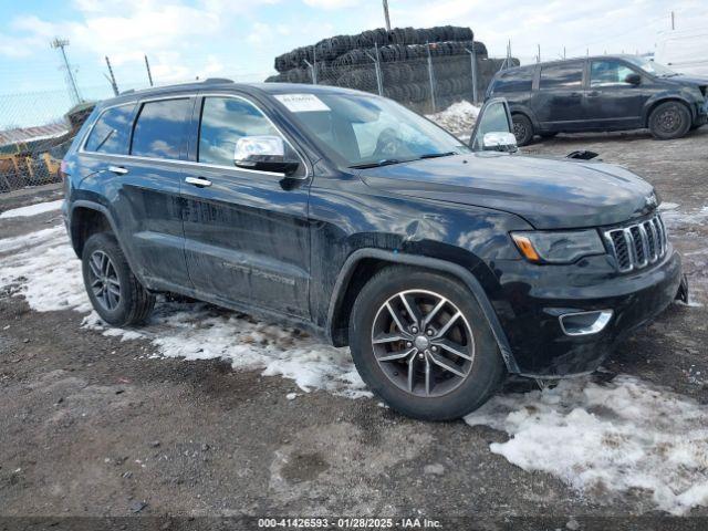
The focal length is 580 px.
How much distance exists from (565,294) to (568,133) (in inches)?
470

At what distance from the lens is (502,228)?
2535 millimetres

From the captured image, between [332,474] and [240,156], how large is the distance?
1691mm

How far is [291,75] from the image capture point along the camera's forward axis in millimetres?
18266

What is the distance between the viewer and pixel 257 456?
9.22 feet

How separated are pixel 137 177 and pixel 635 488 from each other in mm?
3533

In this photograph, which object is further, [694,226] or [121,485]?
[694,226]

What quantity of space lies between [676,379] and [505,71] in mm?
11701

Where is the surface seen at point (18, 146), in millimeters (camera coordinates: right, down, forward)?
(-10410, -3687, 17953)

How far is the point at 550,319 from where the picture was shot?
8.18 feet

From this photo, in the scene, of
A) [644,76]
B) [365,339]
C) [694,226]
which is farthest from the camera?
[644,76]

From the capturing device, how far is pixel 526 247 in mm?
2502

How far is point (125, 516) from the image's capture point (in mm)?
2469

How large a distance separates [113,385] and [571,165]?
3094 millimetres

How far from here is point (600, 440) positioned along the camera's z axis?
2619 millimetres

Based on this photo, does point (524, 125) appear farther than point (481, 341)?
Yes

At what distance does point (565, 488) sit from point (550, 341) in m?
0.61

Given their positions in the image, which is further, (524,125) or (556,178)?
(524,125)

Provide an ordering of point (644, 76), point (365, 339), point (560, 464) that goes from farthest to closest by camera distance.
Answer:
1. point (644, 76)
2. point (365, 339)
3. point (560, 464)

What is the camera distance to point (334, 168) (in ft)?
10.2

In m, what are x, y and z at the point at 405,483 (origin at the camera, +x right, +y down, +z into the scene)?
(0.22, 0.95, 2.52)

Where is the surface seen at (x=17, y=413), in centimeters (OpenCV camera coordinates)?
(-201, 88, 346)

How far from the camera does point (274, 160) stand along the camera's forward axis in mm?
3094
